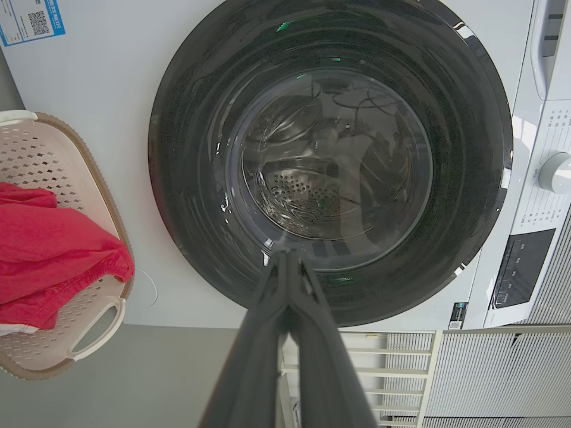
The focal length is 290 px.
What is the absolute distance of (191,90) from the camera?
1.083ft

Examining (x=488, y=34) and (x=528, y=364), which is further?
(x=528, y=364)

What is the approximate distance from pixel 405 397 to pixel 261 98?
1.66 metres

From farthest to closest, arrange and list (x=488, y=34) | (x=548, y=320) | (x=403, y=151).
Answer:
(x=548, y=320), (x=403, y=151), (x=488, y=34)

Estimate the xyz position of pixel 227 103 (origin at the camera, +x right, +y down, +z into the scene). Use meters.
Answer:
(-0.069, -0.133, 0.346)

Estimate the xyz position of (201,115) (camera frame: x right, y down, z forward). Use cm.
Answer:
(-10.0, -11.9, 34.7)

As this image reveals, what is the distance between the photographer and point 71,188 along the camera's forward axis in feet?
1.32

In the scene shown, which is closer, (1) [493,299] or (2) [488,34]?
(2) [488,34]

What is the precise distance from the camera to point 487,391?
144.0 cm

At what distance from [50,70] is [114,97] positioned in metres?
0.09

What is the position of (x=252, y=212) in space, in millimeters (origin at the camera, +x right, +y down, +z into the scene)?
(-50, -2, 452)

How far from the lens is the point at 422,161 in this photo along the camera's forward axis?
36.4 centimetres

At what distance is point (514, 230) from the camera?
1.296 feet

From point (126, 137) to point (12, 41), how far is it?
0.18 m

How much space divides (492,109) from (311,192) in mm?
240

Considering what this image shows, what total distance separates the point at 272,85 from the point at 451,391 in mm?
1773

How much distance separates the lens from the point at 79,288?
0.38 metres

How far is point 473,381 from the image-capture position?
1412 millimetres

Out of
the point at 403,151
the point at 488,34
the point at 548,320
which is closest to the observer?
the point at 488,34

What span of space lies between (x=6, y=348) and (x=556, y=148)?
27.66 inches

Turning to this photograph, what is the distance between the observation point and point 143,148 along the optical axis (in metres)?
0.40

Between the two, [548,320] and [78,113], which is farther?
[548,320]

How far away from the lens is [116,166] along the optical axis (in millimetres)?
418
